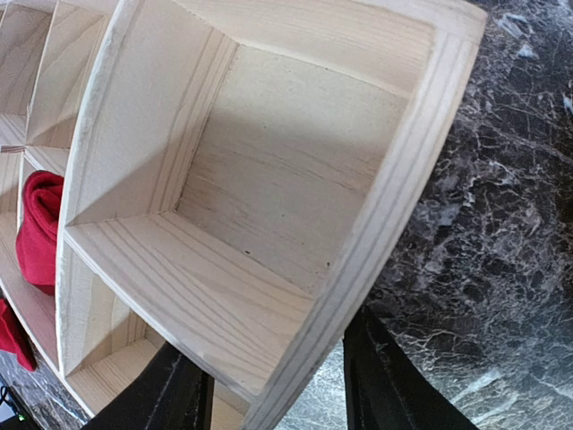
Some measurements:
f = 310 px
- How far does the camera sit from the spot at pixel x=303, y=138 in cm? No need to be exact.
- 10 cm
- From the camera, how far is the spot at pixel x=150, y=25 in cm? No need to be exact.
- 7 cm
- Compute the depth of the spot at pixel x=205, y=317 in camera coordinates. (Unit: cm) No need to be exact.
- 7 cm
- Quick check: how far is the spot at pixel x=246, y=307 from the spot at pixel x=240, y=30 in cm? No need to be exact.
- 8 cm
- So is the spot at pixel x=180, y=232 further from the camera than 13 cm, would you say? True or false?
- False
